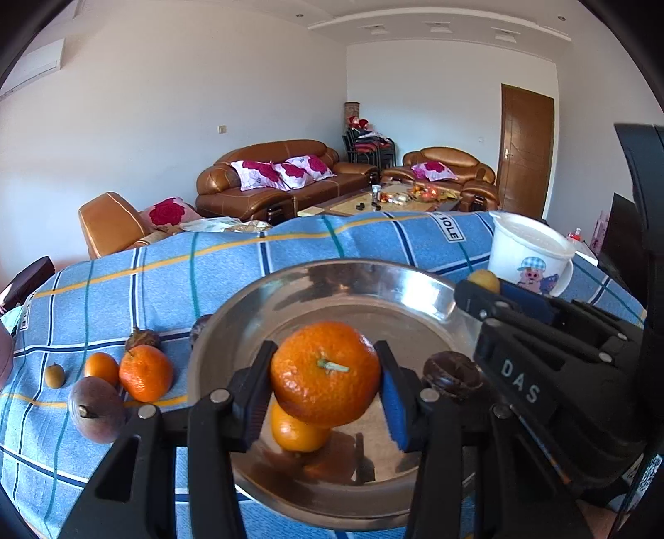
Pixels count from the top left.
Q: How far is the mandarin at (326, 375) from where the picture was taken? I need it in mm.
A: 87 millimeters.
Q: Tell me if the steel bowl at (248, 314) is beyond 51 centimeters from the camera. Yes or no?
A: No.
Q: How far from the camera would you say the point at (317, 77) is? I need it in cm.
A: 291.6 centimeters.
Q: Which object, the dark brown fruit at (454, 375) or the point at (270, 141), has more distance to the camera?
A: The point at (270, 141).
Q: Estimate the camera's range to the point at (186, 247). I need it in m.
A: 0.249 meters.
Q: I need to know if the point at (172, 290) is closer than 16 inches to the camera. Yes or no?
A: Yes.
